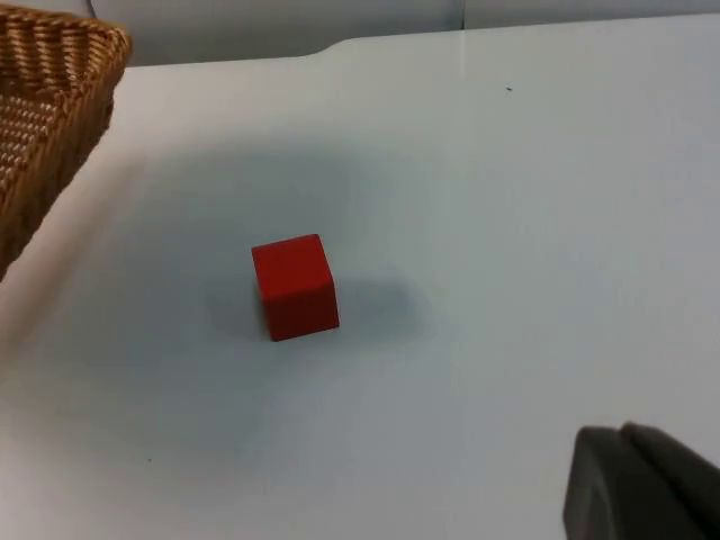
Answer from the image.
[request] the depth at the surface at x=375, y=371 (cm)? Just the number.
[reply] 47.0
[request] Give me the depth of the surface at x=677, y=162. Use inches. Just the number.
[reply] 23.4
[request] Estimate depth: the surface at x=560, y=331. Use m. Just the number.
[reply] 0.483
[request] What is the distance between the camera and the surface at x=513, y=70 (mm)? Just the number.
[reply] 703
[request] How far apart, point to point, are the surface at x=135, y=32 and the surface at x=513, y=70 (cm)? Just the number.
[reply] 41.5
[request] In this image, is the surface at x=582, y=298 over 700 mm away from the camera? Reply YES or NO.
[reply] NO.
